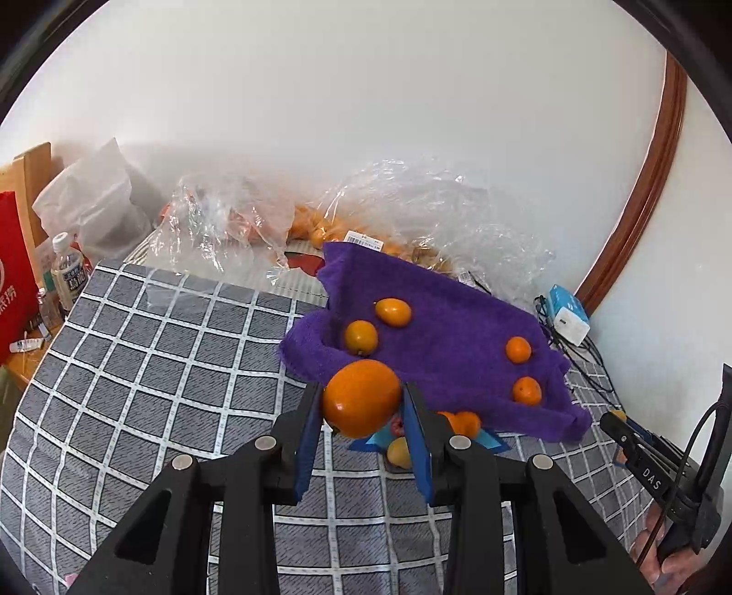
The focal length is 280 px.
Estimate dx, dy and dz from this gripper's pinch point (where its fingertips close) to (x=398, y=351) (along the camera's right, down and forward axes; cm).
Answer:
(4.0, 0.1, 16.8)

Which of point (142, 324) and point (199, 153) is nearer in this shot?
point (142, 324)

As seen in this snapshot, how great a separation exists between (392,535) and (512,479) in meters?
0.148

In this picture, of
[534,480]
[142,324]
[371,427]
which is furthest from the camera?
[142,324]

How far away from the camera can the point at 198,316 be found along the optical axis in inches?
9.59

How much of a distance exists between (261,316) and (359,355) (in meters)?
0.105

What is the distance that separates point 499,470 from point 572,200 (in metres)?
0.655

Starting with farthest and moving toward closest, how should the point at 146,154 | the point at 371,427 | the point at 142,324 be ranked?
the point at 146,154, the point at 142,324, the point at 371,427

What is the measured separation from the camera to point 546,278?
1.923 feet

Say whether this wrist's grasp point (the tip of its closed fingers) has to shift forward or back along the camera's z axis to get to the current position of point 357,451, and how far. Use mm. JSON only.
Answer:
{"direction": "forward", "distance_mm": 76}

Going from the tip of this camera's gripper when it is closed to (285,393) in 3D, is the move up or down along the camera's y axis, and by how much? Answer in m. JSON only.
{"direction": "down", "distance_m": 0.028}

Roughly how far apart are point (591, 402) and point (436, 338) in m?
0.327

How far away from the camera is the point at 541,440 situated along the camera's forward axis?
264 mm

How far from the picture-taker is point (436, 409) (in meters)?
0.240

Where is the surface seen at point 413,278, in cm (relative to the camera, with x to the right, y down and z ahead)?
(7.3, -5.5, 38.9)

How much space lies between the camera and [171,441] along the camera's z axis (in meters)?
0.156

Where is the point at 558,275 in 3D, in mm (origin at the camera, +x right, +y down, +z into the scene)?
(500, -108, 580)

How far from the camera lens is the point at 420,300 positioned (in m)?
0.386

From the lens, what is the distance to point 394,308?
1.027 feet

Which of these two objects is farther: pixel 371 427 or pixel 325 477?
pixel 325 477

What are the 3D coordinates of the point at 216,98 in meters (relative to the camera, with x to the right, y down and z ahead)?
(-0.248, -0.374, 0.320)

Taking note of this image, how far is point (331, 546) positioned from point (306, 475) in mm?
126

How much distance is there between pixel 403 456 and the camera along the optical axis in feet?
0.646

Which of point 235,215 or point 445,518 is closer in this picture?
point 445,518

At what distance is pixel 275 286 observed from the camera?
1.047ft

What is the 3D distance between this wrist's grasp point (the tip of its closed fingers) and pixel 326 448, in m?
0.100

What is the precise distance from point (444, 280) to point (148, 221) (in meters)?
0.547
